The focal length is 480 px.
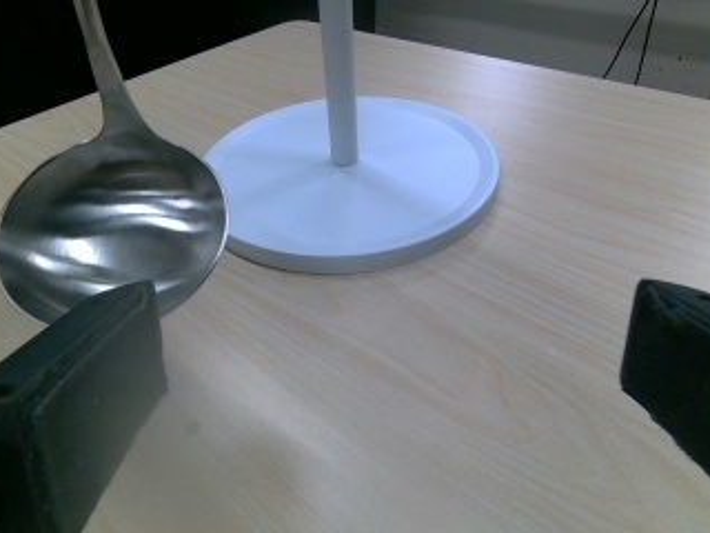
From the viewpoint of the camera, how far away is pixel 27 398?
2.23 inches

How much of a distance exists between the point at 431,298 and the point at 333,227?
0.072 meters

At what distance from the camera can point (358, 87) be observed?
45.9cm

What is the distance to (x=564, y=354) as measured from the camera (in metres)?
0.219

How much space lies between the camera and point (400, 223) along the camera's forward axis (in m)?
0.279

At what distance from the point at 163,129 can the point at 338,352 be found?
293mm

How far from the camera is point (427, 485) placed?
7.04 inches

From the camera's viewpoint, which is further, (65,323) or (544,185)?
(544,185)

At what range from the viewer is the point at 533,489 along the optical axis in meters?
0.176

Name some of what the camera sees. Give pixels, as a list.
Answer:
- bowl [107, 227]

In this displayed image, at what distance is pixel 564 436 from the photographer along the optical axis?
0.190m

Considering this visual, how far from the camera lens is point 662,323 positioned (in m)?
0.079

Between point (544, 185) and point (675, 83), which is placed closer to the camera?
point (544, 185)

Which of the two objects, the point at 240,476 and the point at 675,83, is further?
the point at 675,83

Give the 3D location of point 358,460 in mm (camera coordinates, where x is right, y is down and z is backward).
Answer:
(1, 76, -187)

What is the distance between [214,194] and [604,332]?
0.607 feet

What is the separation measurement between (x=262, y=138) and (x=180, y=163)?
21.1 centimetres

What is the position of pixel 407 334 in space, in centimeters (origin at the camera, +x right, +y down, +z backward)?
(2.5, 3.2, -23.2)
